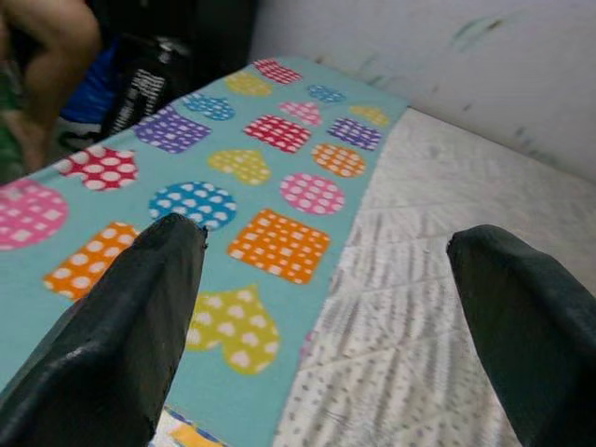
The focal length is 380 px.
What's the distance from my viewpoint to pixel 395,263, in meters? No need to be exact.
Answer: In this image, the depth of pixel 395,263 is roughly 0.64 m.
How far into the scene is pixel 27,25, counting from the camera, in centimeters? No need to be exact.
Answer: From where the picture was taken, pixel 27,25 is about 84 cm away.
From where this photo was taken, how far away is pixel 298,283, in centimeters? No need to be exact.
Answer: Pixel 298,283 lies at roughly 55 cm from the camera.
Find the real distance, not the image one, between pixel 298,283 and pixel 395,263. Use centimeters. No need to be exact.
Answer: The Euclidean distance from pixel 298,283 to pixel 395,263 measures 19 cm.
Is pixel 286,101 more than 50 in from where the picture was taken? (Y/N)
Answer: N
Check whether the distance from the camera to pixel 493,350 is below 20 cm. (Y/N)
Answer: Y
